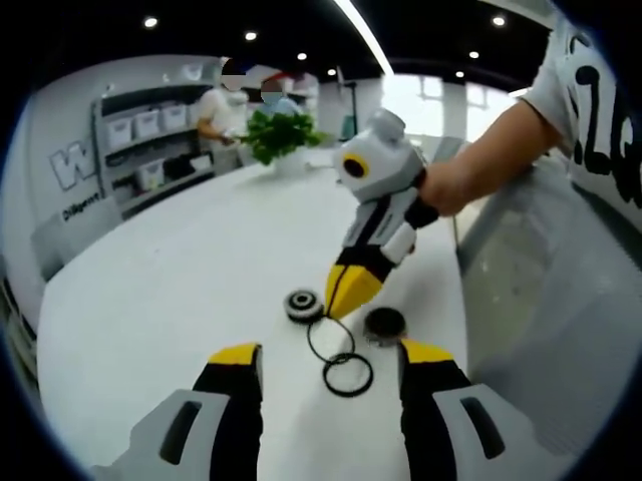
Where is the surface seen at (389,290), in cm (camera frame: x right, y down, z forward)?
(8.1, 5.7, 26.0)

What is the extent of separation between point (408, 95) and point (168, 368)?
5254 millimetres

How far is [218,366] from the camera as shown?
75 millimetres

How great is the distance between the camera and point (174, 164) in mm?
1784

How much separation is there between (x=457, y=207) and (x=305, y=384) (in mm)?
246

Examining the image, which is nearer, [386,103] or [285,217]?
[285,217]

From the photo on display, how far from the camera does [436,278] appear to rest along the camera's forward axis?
27.2 centimetres

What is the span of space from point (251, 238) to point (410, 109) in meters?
4.874

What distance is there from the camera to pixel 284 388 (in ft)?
0.511

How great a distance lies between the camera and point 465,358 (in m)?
0.159

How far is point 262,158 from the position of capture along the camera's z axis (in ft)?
2.650

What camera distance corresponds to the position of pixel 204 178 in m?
2.268

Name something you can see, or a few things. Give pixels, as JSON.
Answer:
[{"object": "thicker ring", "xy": [328, 376]}]

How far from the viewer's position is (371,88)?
379.4 centimetres

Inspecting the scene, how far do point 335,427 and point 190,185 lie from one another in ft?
8.956

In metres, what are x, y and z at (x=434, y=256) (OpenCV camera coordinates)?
(0.178, 0.017, 0.318)

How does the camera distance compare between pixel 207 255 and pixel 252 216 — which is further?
pixel 252 216

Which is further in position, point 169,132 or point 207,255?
point 169,132
